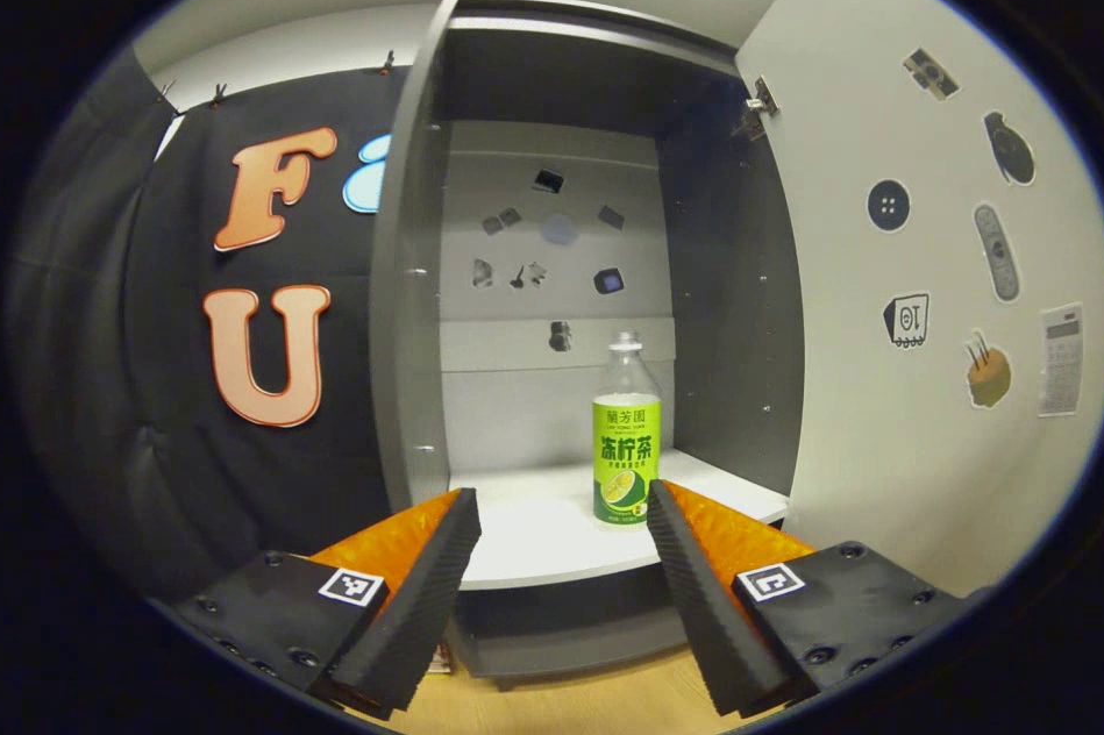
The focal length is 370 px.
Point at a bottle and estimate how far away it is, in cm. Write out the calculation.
Position in the image: (626, 400)
Opposite edges: (593, 427), (660, 427)
Size in pixels = 660 − 593 = 67 px
Actual size ≈ 6.0 cm
Depth = focal length × actual size / size in pixels = 370 × 6.0 / 67 = 33.1 cm
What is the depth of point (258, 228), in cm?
55.3
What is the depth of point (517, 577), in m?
0.217
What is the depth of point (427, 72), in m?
0.223
